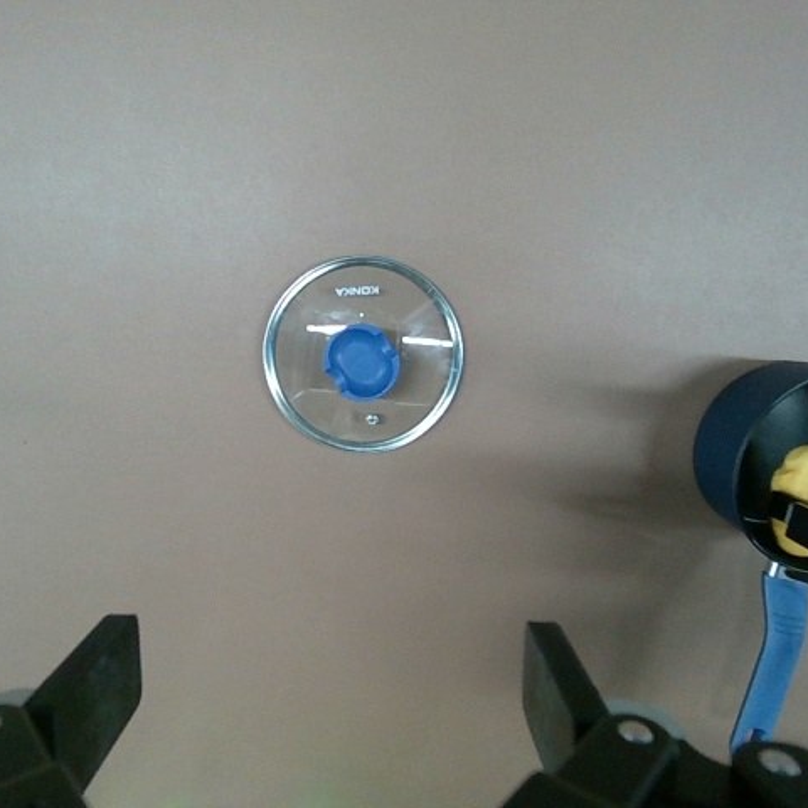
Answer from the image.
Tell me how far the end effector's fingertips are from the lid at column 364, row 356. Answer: 14.7 inches
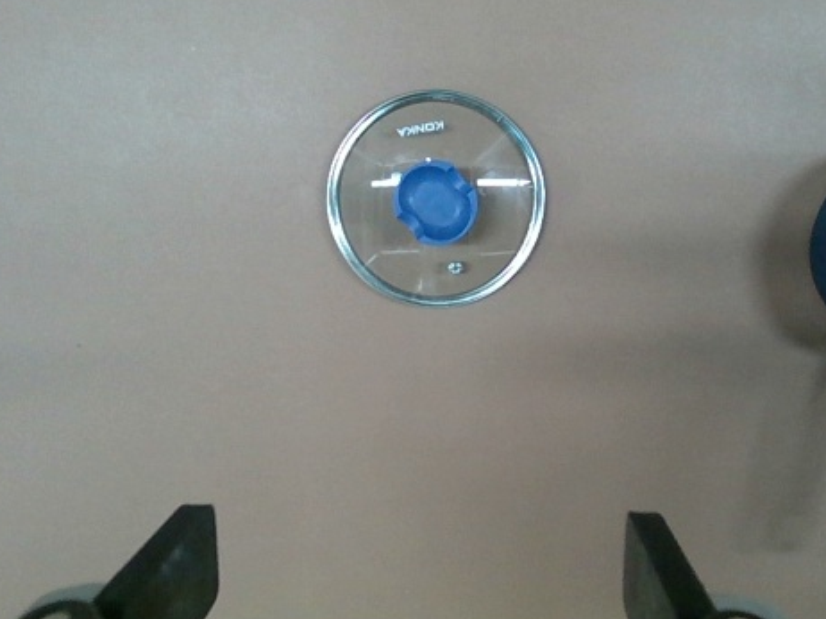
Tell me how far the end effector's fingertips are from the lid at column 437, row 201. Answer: 14.3 inches
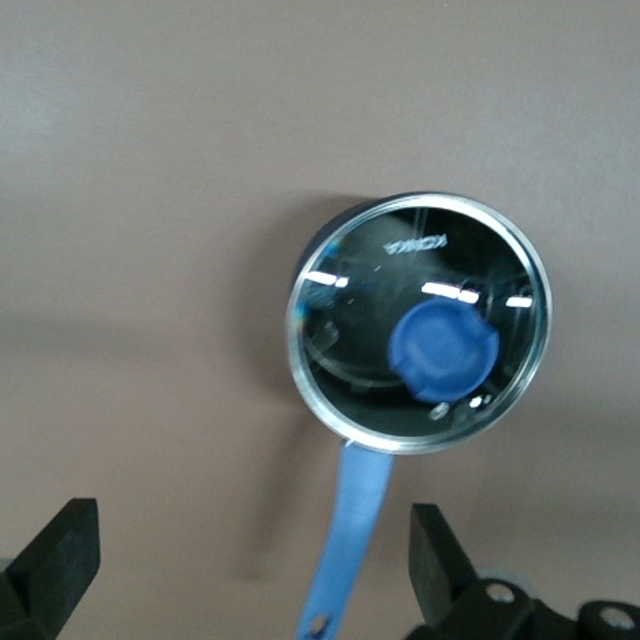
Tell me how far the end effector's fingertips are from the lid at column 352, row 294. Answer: 9.5 inches
